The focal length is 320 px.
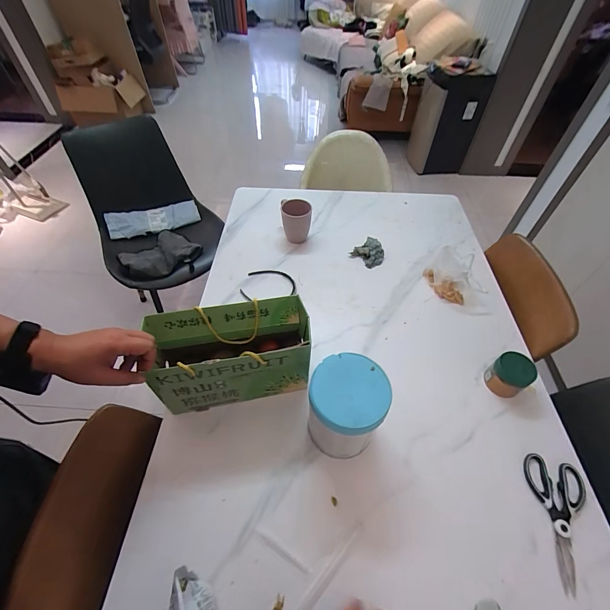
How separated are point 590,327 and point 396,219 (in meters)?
0.932

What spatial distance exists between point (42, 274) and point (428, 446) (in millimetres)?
2241

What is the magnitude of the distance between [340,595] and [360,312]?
0.541 m

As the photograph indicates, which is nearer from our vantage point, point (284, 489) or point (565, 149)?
point (284, 489)

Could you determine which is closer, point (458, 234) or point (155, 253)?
point (458, 234)

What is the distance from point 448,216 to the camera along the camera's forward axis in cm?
104.5

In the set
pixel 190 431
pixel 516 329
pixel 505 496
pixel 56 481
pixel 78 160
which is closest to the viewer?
pixel 56 481

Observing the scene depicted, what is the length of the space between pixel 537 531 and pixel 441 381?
28.5 centimetres

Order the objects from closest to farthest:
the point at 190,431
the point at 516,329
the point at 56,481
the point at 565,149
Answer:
the point at 56,481 < the point at 190,431 < the point at 516,329 < the point at 565,149

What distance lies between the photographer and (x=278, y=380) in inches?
24.66

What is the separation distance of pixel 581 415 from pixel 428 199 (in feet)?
2.509

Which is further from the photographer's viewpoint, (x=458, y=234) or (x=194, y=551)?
(x=458, y=234)

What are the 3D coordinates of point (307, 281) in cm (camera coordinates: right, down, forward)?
(0.9, -6.6, 88.6)

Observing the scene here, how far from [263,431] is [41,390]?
0.390 meters

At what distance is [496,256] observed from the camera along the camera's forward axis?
0.922 meters

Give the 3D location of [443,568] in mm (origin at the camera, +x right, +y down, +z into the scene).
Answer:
(216, 410, 497)

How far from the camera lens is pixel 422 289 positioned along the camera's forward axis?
874 millimetres

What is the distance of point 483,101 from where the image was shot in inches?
89.41

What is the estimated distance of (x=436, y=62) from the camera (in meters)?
2.146

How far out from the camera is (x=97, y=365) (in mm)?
448

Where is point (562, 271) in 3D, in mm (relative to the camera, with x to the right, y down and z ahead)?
(1143, -151, 1414)

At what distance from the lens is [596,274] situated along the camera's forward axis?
1.271m

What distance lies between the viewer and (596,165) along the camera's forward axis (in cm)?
137.3
